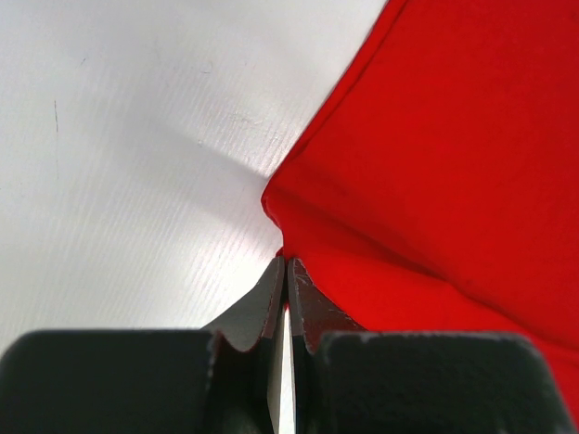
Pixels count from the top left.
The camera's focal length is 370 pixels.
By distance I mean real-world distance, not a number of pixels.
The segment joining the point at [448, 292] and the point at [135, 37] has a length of 29 centimetres.
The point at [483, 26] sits 23 centimetres from the camera.
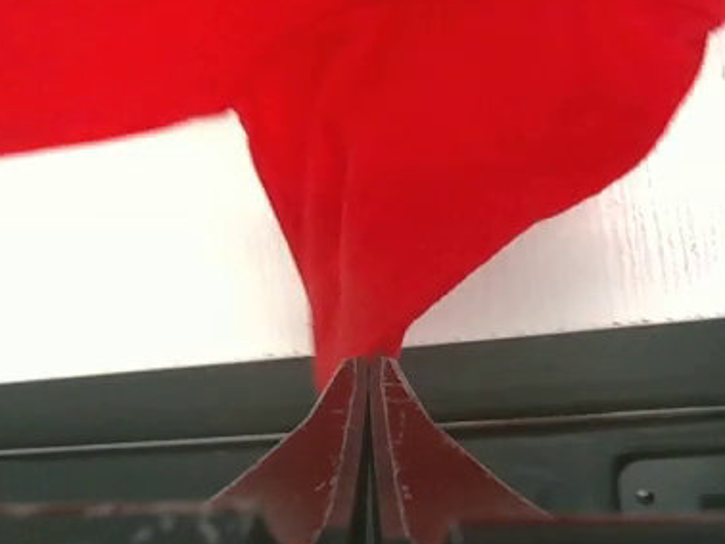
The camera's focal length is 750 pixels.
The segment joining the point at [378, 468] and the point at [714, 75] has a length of 23 centimetres.
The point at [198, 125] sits 32 centimetres from the camera.
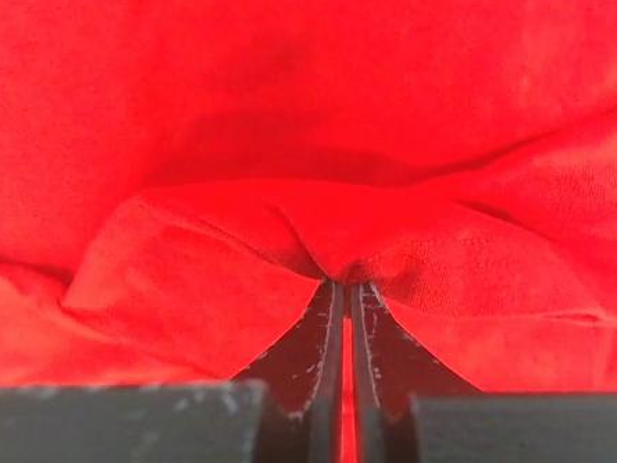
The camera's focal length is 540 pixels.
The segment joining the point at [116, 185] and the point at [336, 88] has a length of 8 centimetres.
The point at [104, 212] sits 18 centimetres from the camera.
